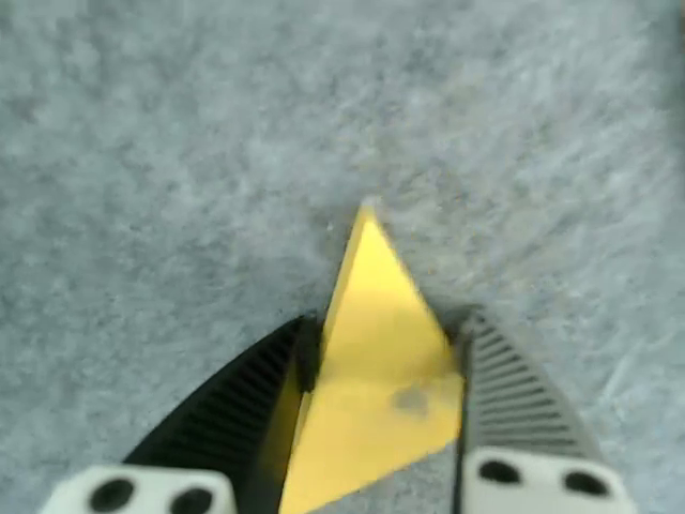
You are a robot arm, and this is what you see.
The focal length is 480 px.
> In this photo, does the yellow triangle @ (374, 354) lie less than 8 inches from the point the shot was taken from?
yes
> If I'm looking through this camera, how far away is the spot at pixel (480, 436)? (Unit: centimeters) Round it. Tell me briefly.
The camera is separated from the spot at pixel (480, 436) by 8 centimeters.
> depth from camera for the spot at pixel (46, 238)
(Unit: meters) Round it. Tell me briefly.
Seen from the camera, the spot at pixel (46, 238) lies at a depth of 0.10 meters.
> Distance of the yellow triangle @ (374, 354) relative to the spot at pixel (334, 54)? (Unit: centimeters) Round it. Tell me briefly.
The straight-line distance between the spot at pixel (334, 54) and the yellow triangle @ (374, 354) is 7 centimeters.
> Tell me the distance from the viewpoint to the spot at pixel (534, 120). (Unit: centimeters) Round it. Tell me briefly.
The depth of the spot at pixel (534, 120) is 9 centimeters.
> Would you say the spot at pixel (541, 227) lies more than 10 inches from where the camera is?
no
